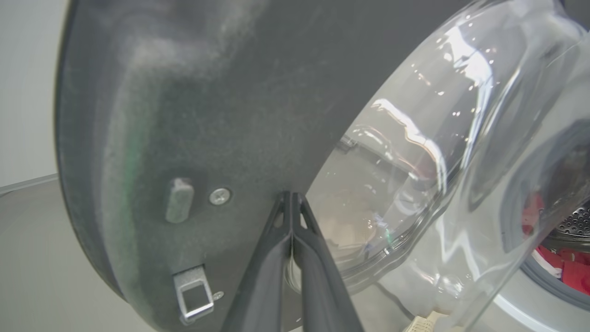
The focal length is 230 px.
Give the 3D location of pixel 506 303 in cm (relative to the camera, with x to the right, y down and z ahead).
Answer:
(35.6, 21.4, 36.1)

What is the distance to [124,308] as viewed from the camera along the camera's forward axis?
0.403 metres

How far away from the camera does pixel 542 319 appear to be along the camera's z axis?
344 millimetres

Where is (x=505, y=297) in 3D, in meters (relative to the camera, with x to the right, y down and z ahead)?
(0.355, 0.204, 0.363)

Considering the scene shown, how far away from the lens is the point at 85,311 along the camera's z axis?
380 mm

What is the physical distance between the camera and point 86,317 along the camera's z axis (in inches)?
14.78

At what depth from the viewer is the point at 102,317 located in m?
0.382

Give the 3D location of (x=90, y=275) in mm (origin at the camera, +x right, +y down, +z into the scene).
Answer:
(-400, 193, 422)

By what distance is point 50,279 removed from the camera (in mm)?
392

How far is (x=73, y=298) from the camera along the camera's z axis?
0.387m

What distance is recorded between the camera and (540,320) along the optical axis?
345 millimetres

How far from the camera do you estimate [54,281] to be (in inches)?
15.45
